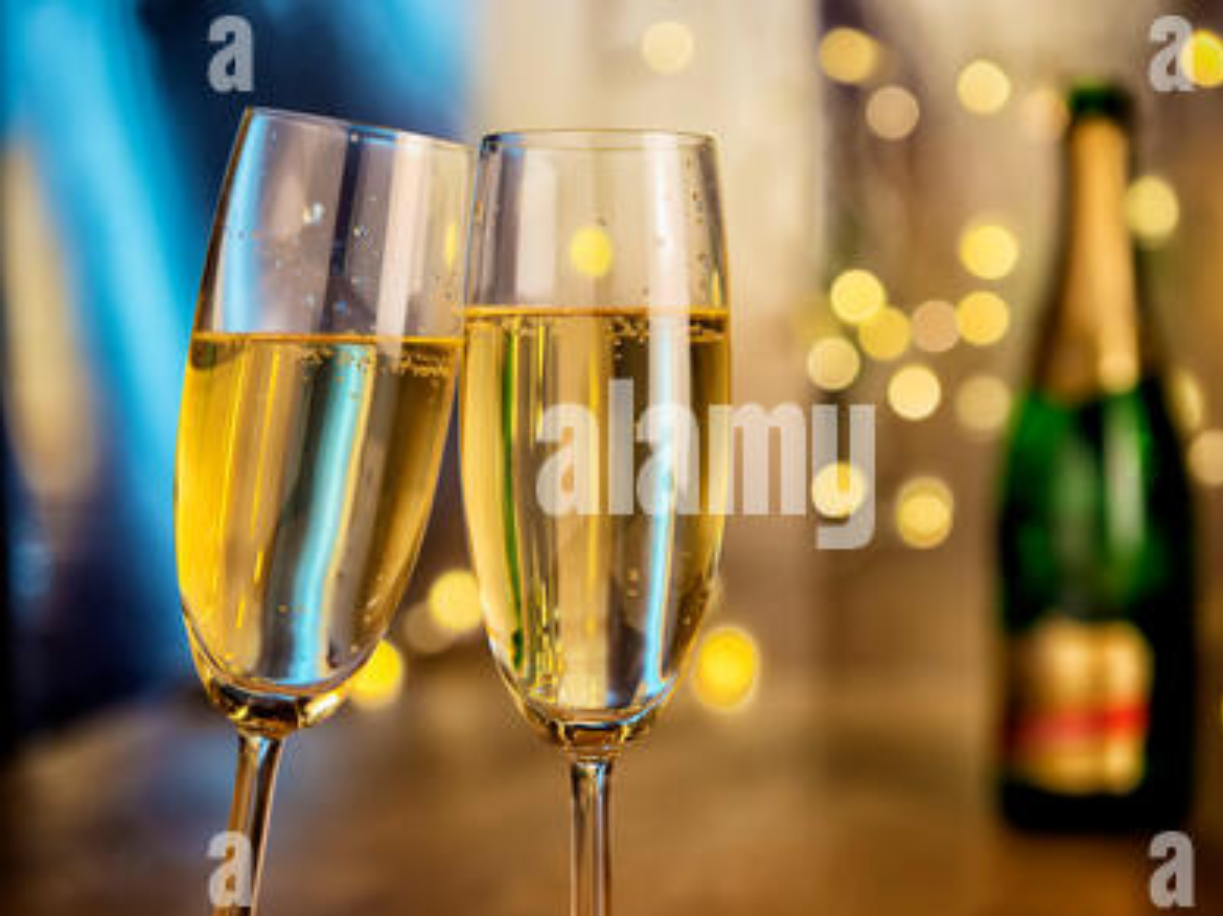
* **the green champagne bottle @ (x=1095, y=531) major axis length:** 318 mm
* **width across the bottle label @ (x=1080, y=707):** 64 mm
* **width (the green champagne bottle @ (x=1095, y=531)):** 81 mm
